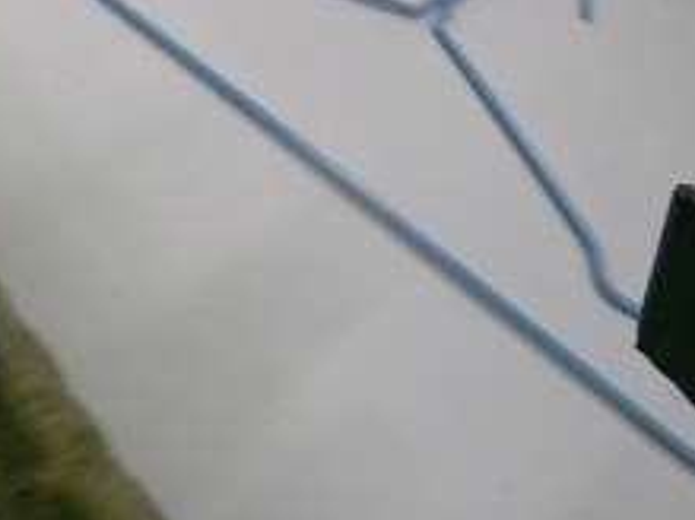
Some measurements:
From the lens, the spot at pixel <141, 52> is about 0.29 meters away.
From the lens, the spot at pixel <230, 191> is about 0.26 meters away.
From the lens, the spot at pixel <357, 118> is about 0.29 meters away.
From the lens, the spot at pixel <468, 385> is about 0.24 meters away.
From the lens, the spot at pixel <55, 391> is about 0.20 meters away.
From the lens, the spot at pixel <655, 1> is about 0.37 meters away.
